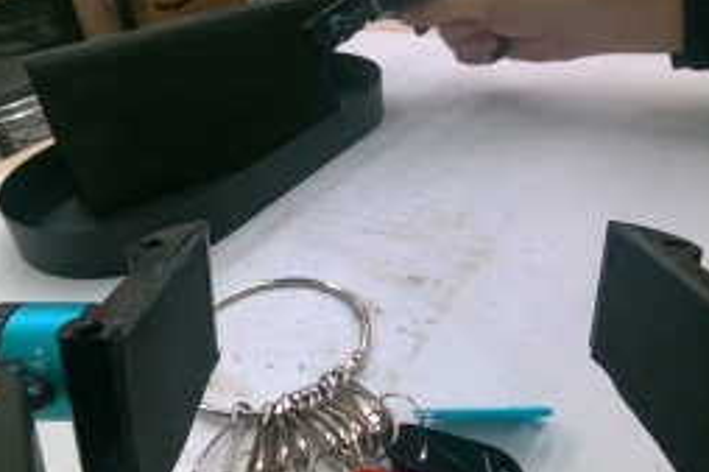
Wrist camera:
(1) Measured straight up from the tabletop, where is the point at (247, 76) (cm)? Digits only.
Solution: 5
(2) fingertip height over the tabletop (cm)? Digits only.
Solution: 11
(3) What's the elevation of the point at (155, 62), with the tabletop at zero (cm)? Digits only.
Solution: 7
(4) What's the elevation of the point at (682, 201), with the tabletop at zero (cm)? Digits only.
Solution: 0
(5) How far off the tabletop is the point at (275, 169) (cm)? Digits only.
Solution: 2
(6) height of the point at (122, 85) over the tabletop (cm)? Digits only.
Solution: 6
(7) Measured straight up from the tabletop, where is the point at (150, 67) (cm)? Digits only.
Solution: 7
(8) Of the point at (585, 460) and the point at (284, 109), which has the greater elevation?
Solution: point at (284, 109)
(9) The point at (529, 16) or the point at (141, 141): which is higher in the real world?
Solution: point at (529, 16)
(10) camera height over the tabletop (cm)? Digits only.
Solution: 18
